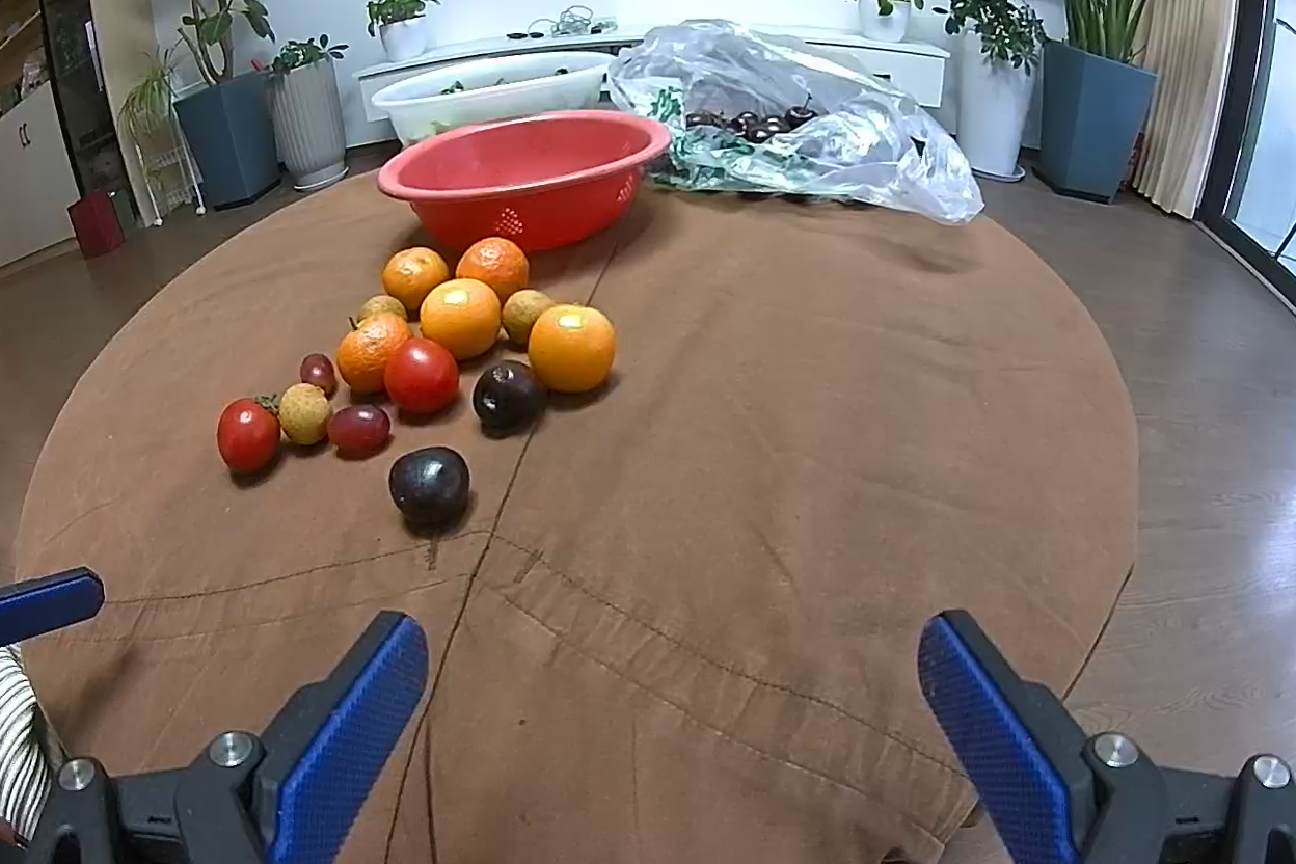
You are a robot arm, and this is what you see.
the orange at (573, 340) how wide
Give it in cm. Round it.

3

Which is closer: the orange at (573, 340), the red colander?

orange

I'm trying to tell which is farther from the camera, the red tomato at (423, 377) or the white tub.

white tub

